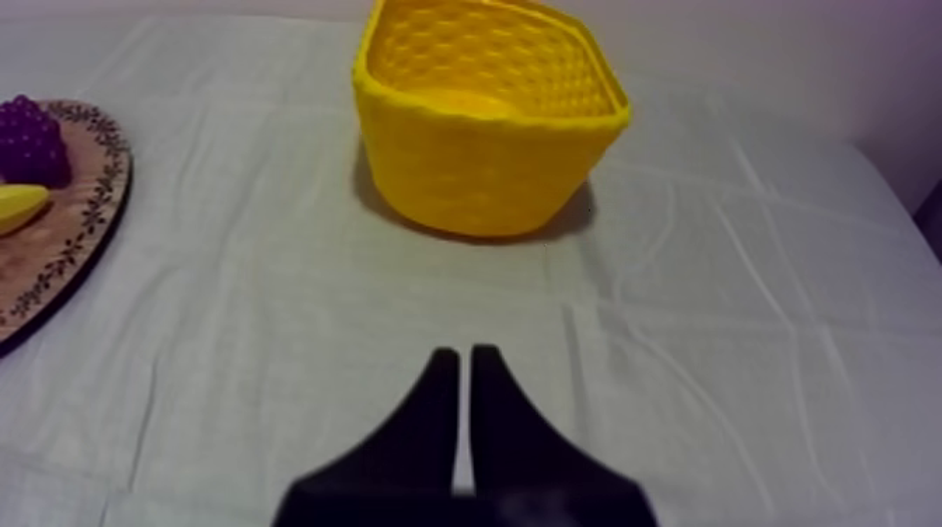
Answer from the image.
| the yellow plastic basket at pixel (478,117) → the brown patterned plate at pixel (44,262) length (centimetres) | 29.9 |
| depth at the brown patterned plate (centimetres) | 27.3 |
